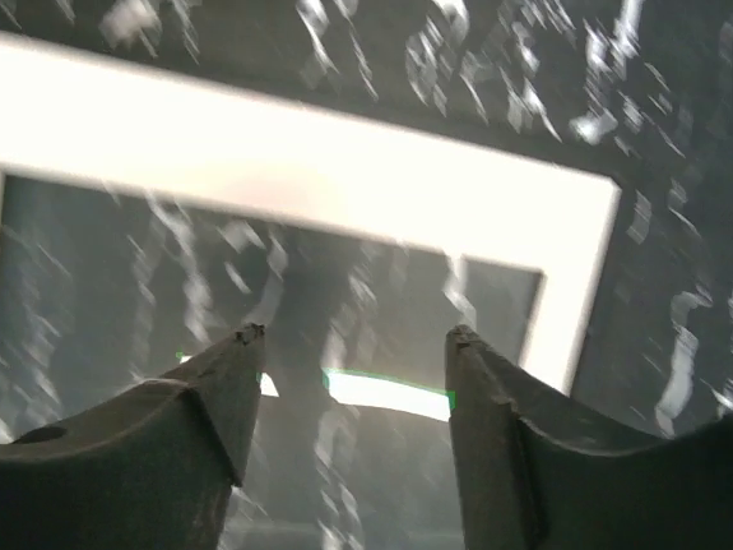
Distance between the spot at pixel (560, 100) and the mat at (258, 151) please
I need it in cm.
About 15.5 cm.
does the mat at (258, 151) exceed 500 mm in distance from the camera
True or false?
False.
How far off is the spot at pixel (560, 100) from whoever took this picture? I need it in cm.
About 28.0 cm.
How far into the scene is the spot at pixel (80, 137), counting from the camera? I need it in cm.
About 24.8 cm.
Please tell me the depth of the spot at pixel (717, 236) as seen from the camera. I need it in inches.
About 12.0 in.
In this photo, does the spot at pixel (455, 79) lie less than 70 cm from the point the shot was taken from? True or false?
True.
